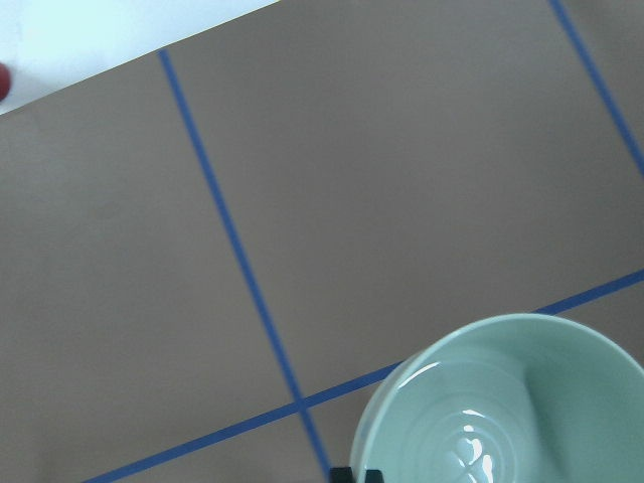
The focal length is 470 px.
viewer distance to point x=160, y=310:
47.8 centimetres.
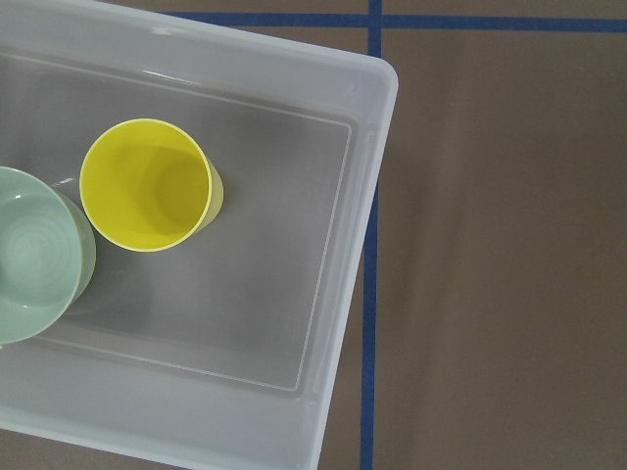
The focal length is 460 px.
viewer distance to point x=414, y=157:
34.5 centimetres.
